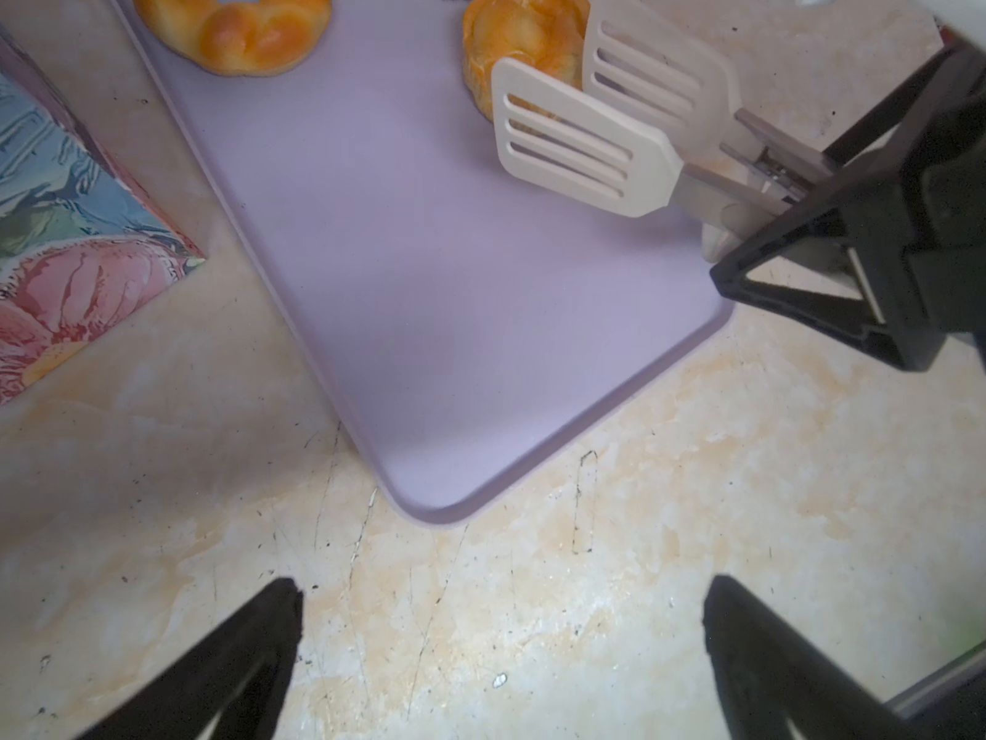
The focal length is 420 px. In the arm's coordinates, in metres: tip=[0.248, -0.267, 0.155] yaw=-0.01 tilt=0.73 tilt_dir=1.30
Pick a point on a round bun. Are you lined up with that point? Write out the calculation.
Round bun: at (260, 37)
Going straight down, the gripper lands at: (442, 530)
Gap right in the picture ≈ -0.108 m
Gap up in the picture ≈ 0.247 m
Picture right, in the arm's axes = (cos(yaw), sin(yaw)) = (cos(-0.01), sin(-0.01)) = (1.000, -0.010)
Picture up, in the arm's axes = (-sin(yaw), cos(yaw)) = (0.010, 1.000)
Move = gap right * picture right + gap up * picture up = -0.108 * (1.000, -0.010) + 0.247 * (0.010, 1.000) = (-0.106, 0.248) m
Target = tip + move = (0.248, -0.267) + (-0.106, 0.248) = (0.142, -0.019) m
Distance to move = sqrt((-0.106)^2 + 0.248^2) = 0.270 m
Lined up (within 0.02 m)? 0.270 >= 0.02, so no
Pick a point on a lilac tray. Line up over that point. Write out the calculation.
Lilac tray: at (487, 309)
Going straight down, the gripper lands at: (442, 530)
Gap right in the picture ≈ 0.026 m
Gap up in the picture ≈ 0.118 m
Picture right, in the arm's axes = (cos(yaw), sin(yaw)) = (cos(-0.01), sin(-0.01)) = (1.000, -0.010)
Picture up, in the arm's axes = (-sin(yaw), cos(yaw)) = (0.010, 1.000)
Move = gap right * picture right + gap up * picture up = 0.026 * (1.000, -0.010) + 0.118 * (0.010, 1.000) = (0.027, 0.118) m
Target = tip + move = (0.248, -0.267) + (0.027, 0.118) = (0.275, -0.149) m
Distance to move = sqrt(0.027^2 + 0.118^2) = 0.121 m
Lined up already (within 0.02 m)? 0.121 >= 0.02, so no
